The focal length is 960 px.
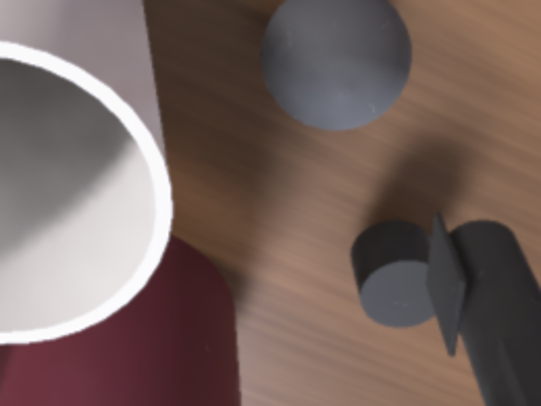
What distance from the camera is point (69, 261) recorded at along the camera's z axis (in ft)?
0.725

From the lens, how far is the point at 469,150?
1.071 ft

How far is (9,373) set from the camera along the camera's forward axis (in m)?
0.282

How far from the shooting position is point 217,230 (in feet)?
1.108
